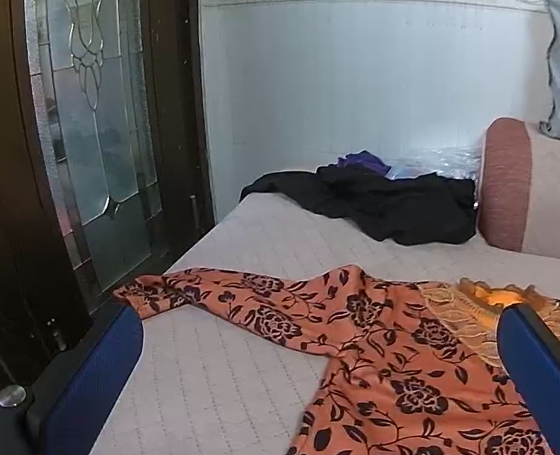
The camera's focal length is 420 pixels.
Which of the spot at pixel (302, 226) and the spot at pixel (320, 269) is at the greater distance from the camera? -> the spot at pixel (302, 226)
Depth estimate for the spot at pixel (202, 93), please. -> 125.5 centimeters
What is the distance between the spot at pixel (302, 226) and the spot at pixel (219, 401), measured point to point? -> 46.5 centimeters
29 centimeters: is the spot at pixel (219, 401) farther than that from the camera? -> yes
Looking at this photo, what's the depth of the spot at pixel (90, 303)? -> 109.5 centimeters
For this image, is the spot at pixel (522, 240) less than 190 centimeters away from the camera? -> yes
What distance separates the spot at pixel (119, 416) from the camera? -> 47.6 centimeters
